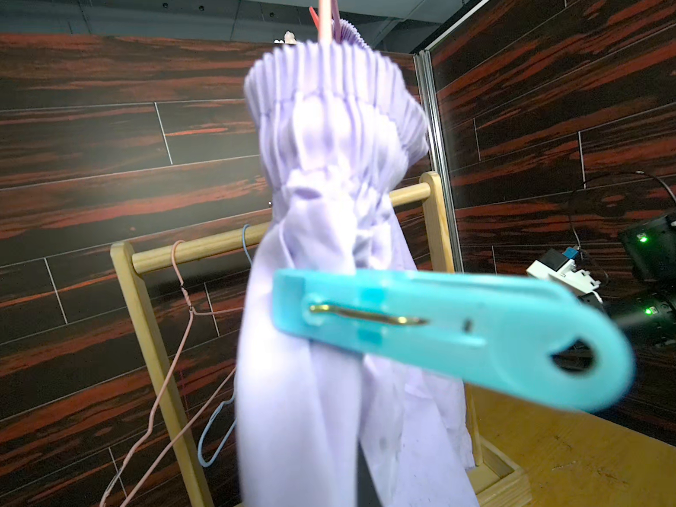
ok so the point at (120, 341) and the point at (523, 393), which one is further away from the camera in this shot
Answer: the point at (120, 341)
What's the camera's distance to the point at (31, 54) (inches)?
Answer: approx. 17.1 in
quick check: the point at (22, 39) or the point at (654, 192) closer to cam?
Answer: the point at (22, 39)
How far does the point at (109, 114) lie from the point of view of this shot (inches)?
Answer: approx. 19.2 in
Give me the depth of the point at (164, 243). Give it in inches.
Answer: approx. 21.1 in
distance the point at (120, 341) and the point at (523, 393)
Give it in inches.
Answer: approx. 24.5 in
